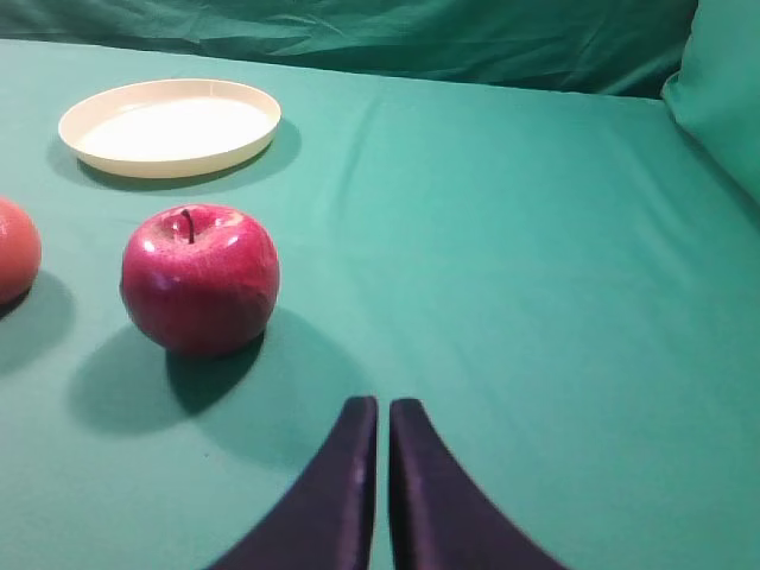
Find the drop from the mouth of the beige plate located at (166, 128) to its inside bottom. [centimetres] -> 2.1
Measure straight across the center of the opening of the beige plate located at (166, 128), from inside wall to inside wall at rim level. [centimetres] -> 17.8
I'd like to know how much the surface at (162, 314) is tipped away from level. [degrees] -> 80
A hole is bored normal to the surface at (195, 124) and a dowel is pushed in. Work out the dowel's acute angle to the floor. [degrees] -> 89
